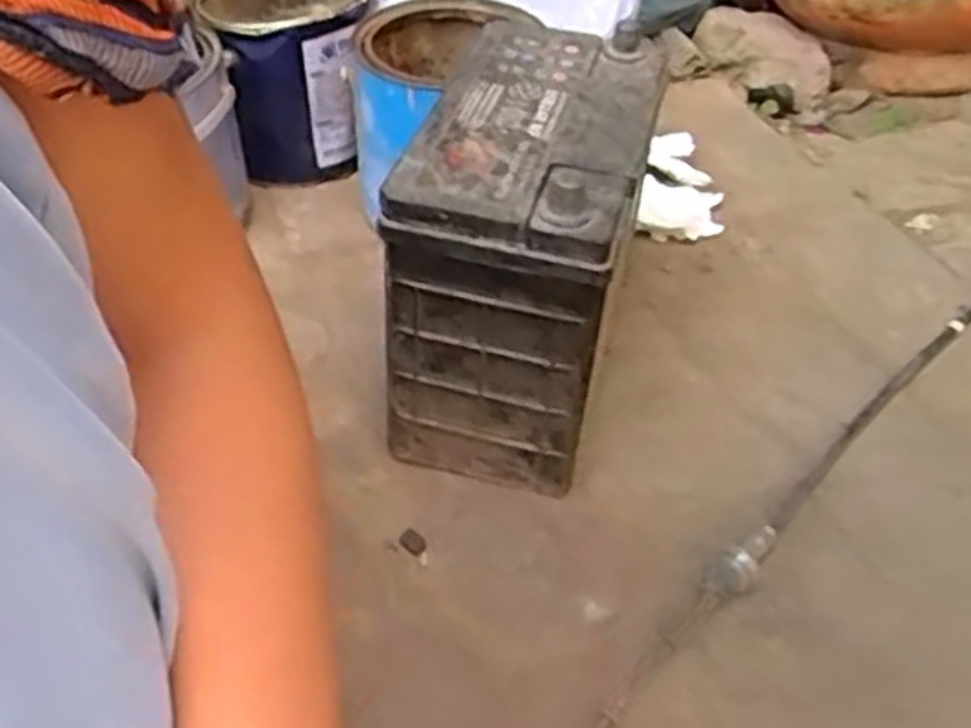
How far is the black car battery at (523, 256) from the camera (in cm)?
63.6
